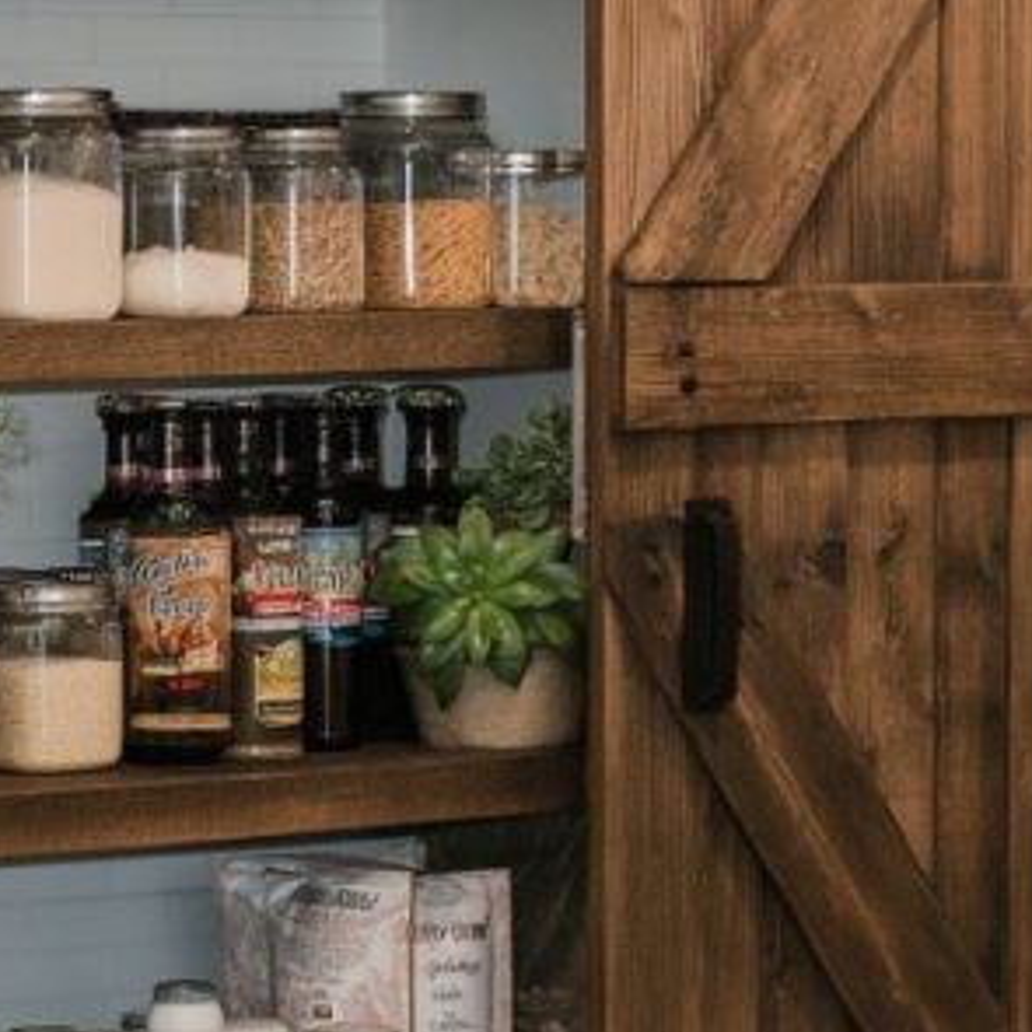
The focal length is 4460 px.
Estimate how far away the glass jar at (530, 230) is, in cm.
412.9
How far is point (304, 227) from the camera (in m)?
4.035
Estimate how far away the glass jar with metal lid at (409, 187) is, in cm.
410.5
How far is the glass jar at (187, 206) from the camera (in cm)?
397.1
